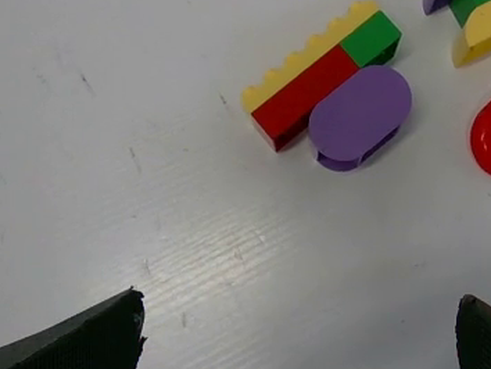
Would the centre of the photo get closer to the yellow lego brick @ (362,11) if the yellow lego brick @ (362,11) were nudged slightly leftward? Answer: yes
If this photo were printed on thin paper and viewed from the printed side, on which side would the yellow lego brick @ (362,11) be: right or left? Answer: right
